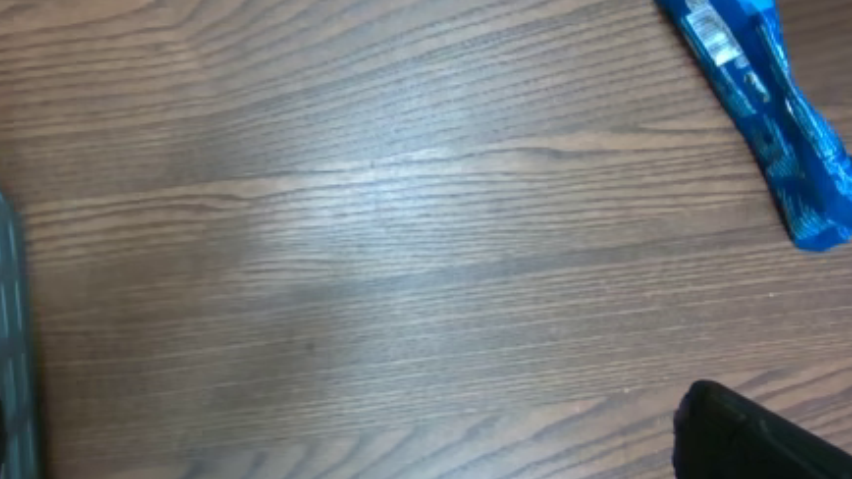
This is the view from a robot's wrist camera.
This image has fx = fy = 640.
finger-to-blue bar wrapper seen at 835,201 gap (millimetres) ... 411
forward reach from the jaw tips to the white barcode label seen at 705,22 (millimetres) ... 324
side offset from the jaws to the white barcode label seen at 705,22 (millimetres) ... 230 right
